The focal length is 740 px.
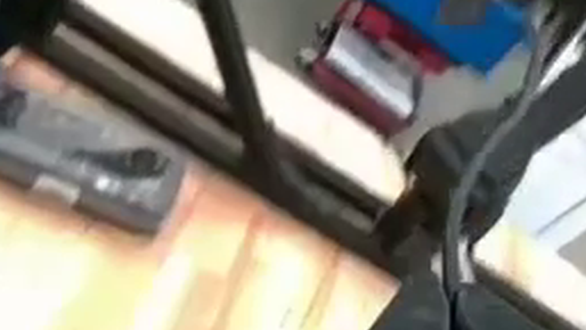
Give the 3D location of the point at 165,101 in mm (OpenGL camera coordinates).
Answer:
(-104, 53, -637)

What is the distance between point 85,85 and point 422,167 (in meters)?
0.278

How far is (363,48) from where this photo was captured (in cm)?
224.5

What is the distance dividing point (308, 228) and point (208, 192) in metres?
0.094

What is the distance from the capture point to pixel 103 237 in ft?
1.736

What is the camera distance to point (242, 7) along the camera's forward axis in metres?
2.270

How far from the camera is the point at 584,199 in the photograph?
176.8 cm

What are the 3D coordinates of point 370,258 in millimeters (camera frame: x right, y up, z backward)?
(70, -83, -649)

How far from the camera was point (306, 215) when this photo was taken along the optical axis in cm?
63.7

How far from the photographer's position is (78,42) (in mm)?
631

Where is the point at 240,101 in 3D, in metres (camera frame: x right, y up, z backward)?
(-0.039, 0.050, -0.589)

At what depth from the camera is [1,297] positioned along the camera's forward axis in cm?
46.3

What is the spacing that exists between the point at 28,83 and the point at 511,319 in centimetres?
55.3

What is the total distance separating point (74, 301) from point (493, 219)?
331mm

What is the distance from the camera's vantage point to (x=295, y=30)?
2338mm

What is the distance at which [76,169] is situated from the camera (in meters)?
0.523
